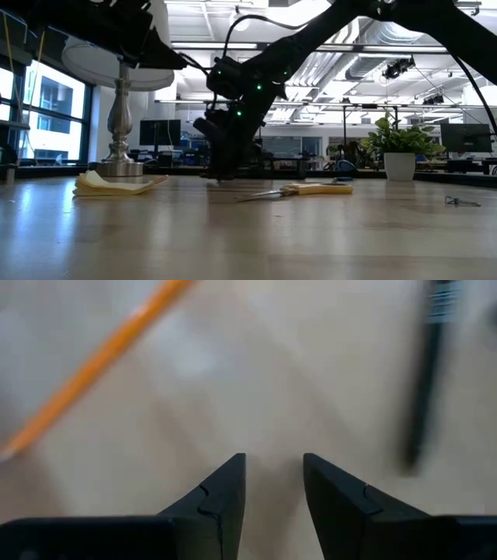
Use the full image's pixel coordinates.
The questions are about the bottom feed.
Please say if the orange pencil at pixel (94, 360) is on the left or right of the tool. Left.
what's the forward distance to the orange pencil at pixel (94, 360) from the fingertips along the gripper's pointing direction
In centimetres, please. 4.0 centimetres.
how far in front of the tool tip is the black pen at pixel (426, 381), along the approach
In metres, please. 0.008 metres.
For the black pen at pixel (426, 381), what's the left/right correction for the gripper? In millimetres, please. Right 62 millimetres.
